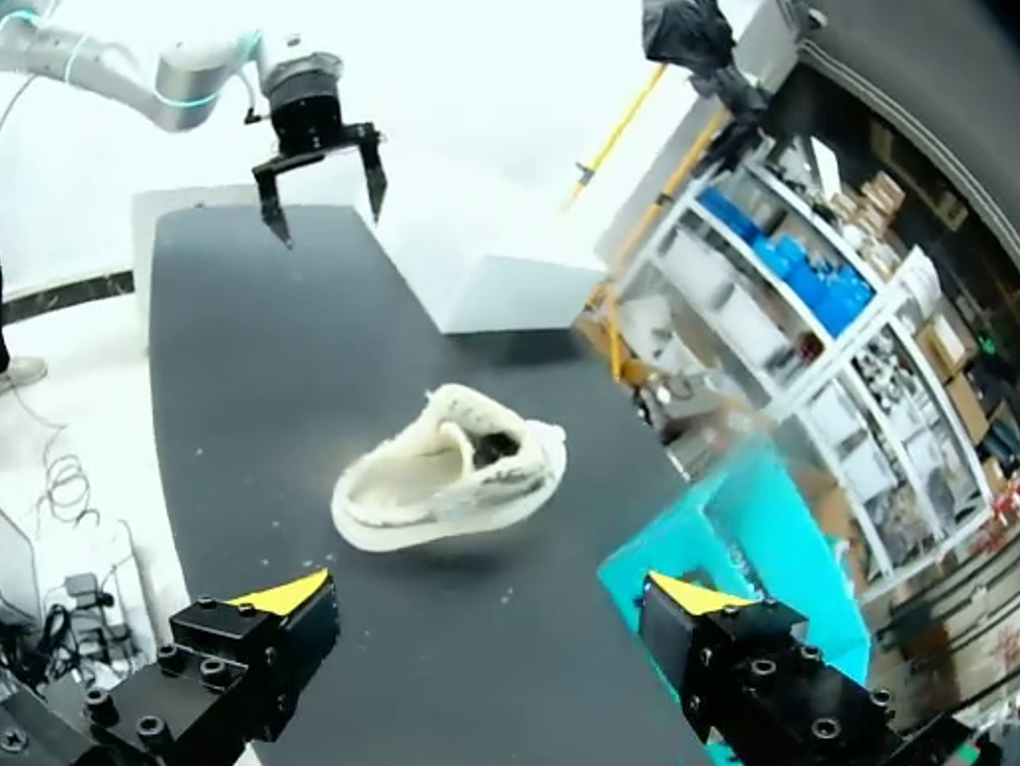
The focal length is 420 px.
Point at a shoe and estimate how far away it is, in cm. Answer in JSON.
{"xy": [473, 469], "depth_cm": 34.7}
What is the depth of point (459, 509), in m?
0.362
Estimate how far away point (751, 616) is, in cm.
7.5
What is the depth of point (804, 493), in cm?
140.5
